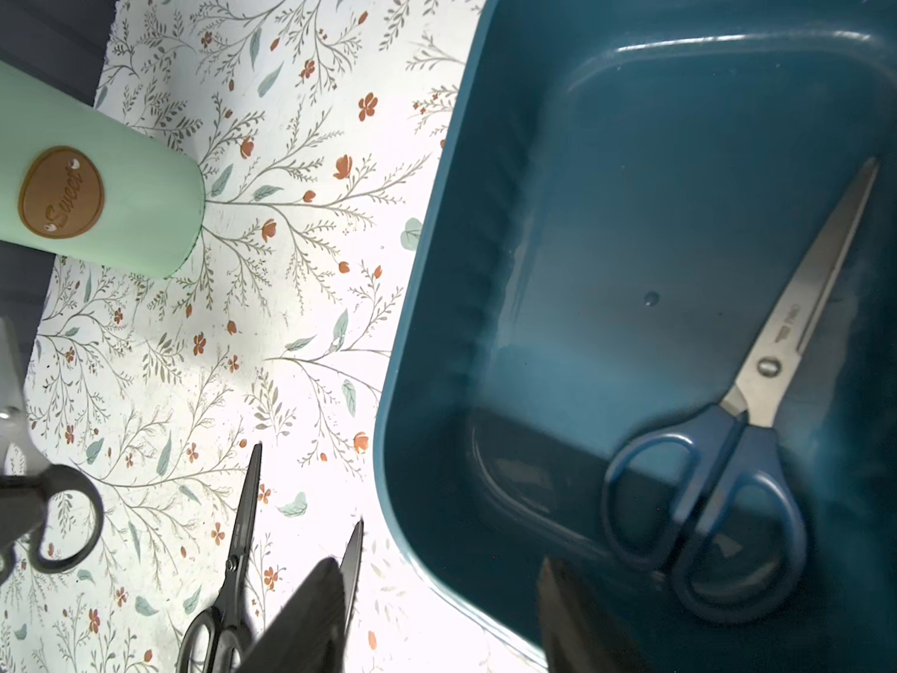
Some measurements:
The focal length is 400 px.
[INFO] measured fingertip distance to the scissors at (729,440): 129mm
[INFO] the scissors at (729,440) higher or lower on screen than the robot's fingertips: higher
